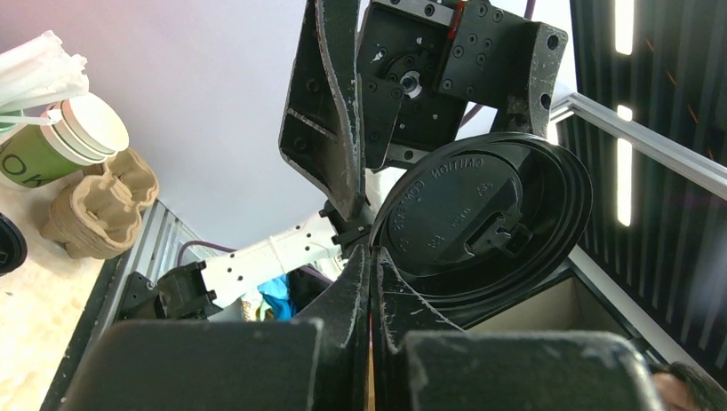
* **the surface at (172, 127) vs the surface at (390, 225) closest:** the surface at (390, 225)
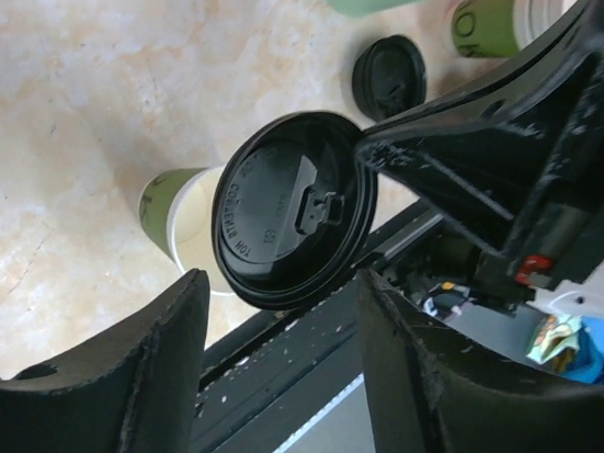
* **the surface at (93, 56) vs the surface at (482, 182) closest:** the surface at (482, 182)
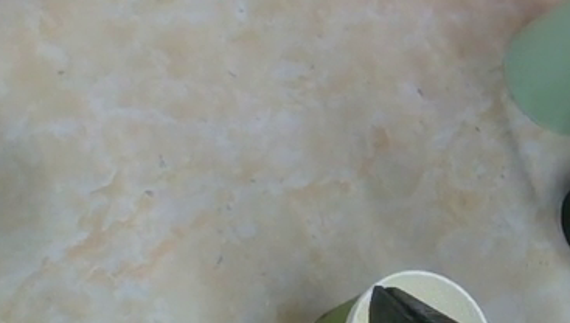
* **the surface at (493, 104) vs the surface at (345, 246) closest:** the surface at (345, 246)
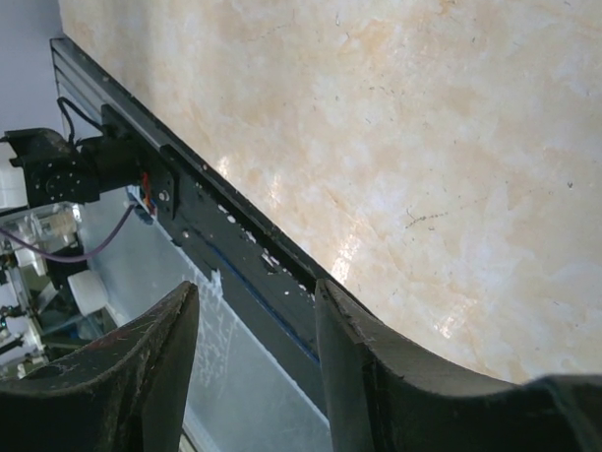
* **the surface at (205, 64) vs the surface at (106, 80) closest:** the surface at (205, 64)
